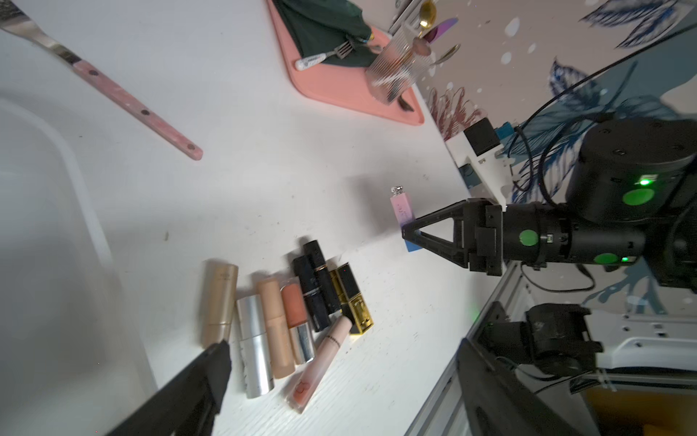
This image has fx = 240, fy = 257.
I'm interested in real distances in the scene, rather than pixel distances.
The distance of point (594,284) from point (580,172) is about 590 mm.
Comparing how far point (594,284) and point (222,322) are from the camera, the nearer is point (222,322).
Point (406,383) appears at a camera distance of 315 mm.
